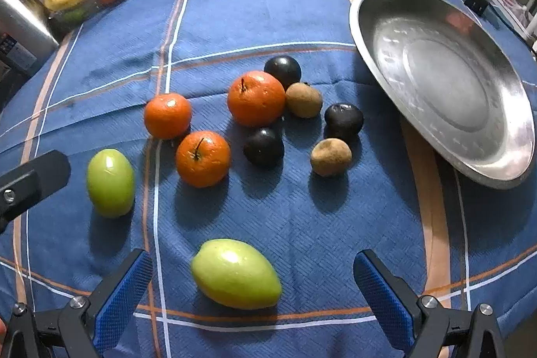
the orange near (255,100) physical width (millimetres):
38
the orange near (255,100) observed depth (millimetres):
143
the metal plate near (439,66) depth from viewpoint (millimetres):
163
